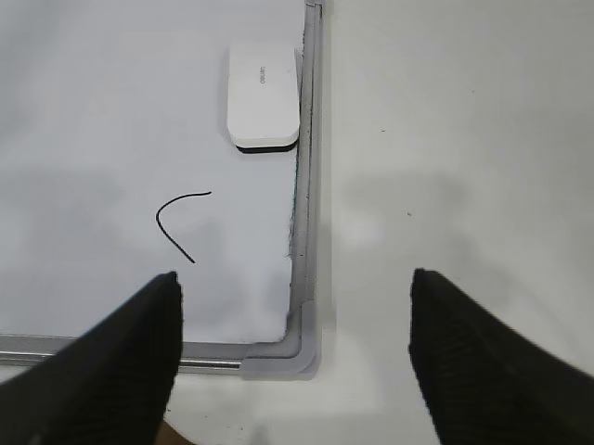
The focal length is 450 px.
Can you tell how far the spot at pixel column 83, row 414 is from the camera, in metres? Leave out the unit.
0.069
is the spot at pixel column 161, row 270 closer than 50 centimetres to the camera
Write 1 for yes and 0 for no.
1
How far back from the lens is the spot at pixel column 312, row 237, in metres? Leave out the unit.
0.354
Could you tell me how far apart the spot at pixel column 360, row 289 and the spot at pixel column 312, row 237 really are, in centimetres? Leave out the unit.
5.4
